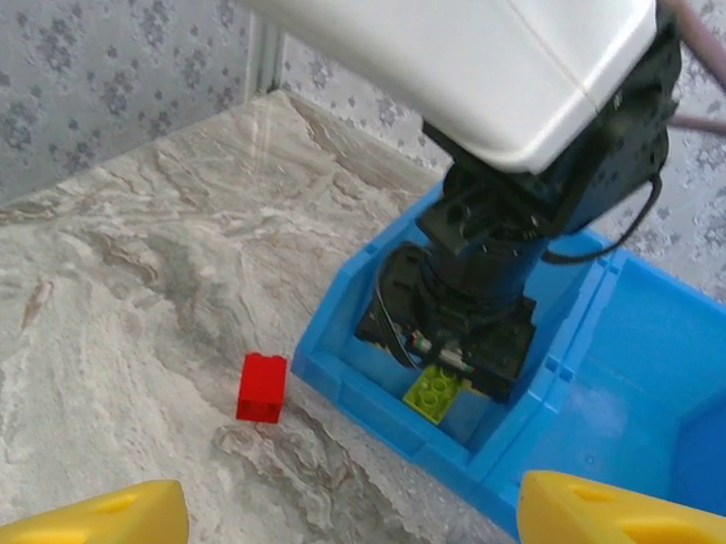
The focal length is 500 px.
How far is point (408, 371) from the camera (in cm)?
42.5
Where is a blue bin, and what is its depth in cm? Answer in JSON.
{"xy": [635, 398], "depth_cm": 46.0}
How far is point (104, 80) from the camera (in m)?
0.534
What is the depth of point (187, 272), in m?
0.450
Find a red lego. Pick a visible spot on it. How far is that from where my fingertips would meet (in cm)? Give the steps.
Where the fingertips would meet: pixel (352, 499), depth ≈ 9.3 cm
Red lego: pixel (263, 382), depth ≈ 35.7 cm
Forward = object depth - fingertip depth = 35.7 - 9.3 = 26.4 cm
Right of the fingertips ≈ -6.0 cm
Down from the fingertips ≈ 1.7 cm
Straight-line distance = √(forward² + right² + down²) = √(26.4² + (-6.0)² + 1.7²) = 27.1 cm
